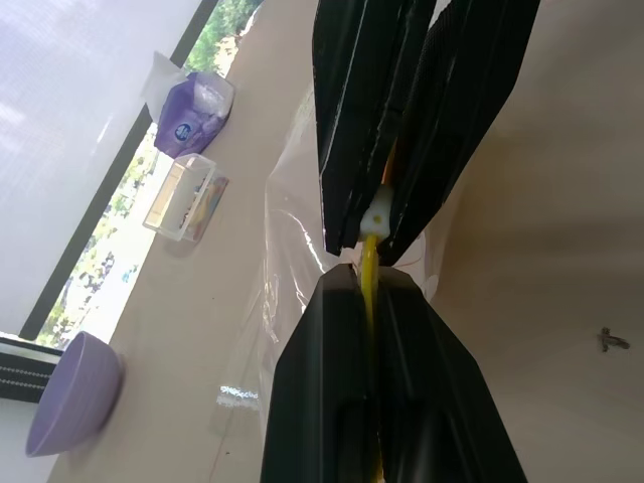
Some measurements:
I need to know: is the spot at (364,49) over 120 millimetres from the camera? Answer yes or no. No.
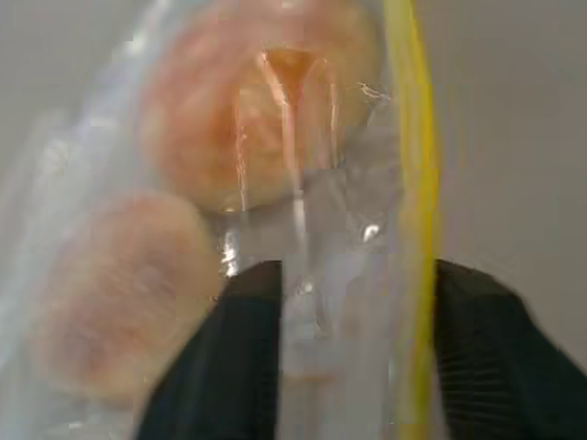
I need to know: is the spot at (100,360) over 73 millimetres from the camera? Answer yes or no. Yes.
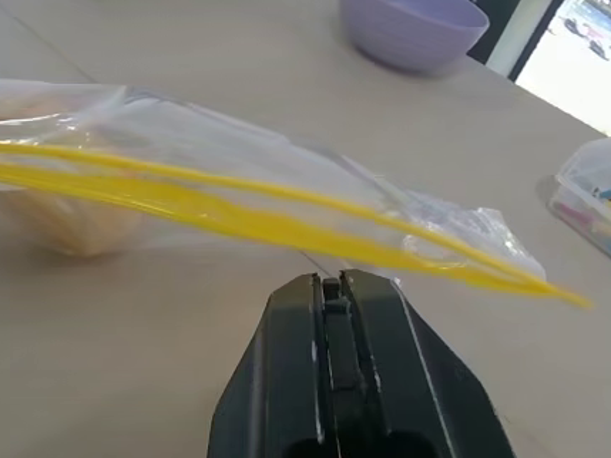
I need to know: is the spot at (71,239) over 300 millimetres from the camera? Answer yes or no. No.
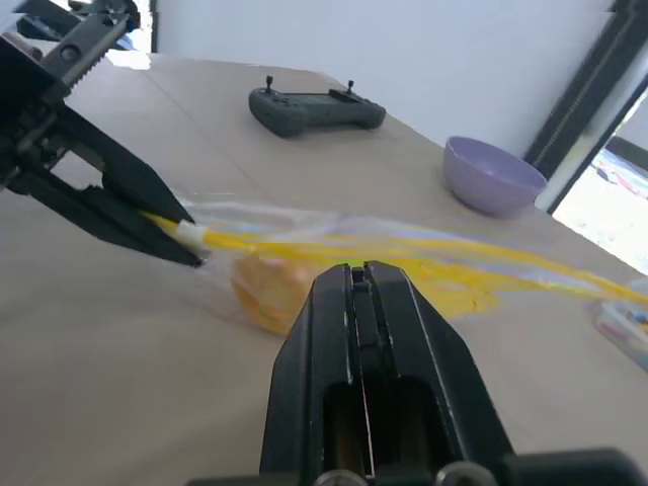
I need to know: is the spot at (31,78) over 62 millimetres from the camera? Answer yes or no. Yes.
